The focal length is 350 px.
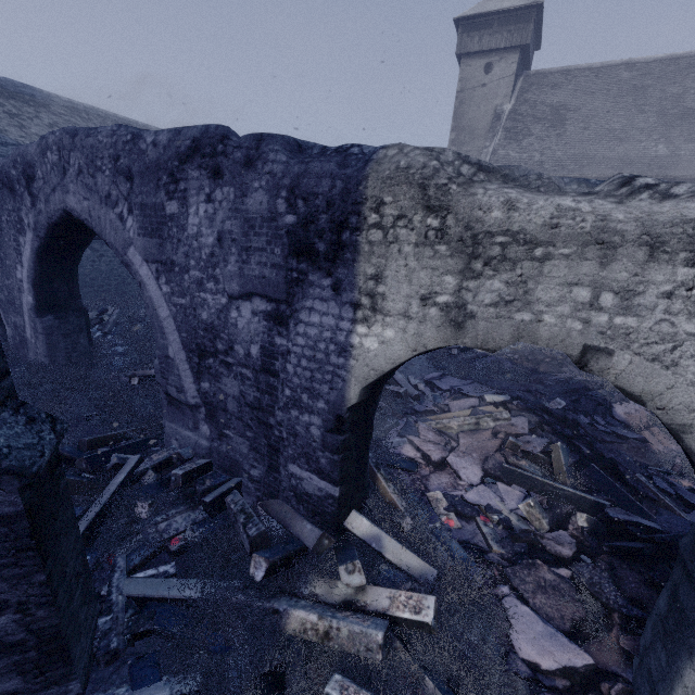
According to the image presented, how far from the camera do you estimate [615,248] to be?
2076mm

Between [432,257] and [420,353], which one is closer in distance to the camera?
[432,257]

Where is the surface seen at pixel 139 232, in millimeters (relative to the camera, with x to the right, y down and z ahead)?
(-2761, -1521, 4613)

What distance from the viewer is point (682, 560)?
2.72 metres

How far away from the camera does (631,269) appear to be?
6.73 ft

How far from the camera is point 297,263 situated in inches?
133

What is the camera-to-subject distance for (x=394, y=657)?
2967mm

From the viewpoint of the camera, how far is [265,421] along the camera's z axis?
4.21 metres

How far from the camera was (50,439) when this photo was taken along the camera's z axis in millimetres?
2391

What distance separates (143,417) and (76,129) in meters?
4.55

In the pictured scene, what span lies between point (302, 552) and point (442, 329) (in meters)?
2.88

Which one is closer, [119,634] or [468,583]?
[119,634]

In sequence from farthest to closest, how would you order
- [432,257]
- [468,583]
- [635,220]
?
[468,583] → [432,257] → [635,220]

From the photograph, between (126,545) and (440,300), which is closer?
(440,300)

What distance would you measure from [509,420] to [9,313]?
1164 cm

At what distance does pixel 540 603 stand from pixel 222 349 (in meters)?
4.56

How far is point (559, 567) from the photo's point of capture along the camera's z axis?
4.07m

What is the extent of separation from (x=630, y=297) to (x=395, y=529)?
3495mm

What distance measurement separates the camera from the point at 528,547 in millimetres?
4414

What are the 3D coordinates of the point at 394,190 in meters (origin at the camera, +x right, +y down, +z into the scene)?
(0.37, -1.23, 2.73)

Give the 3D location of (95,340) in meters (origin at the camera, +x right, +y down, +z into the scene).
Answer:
(-7.05, -0.20, 9.70)

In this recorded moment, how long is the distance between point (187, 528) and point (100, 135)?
5.25m

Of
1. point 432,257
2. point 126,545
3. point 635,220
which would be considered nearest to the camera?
point 635,220
